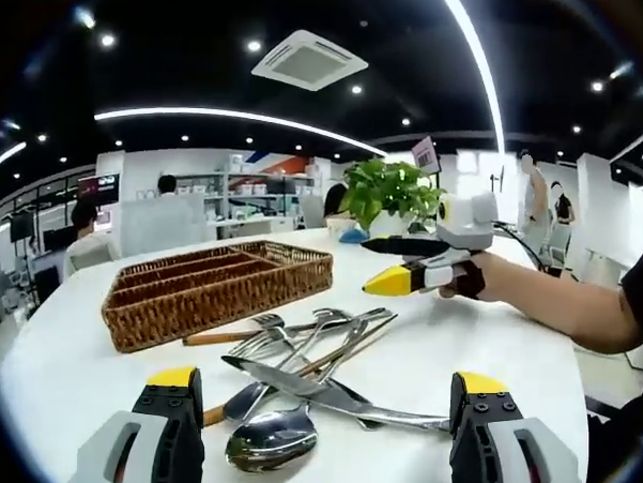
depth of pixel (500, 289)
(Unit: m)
0.217 m

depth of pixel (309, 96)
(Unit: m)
2.842 m

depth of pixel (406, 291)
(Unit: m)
0.211 m

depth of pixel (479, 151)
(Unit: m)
3.535 m

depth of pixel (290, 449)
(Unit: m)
0.082 m

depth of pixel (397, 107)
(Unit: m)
3.058 m

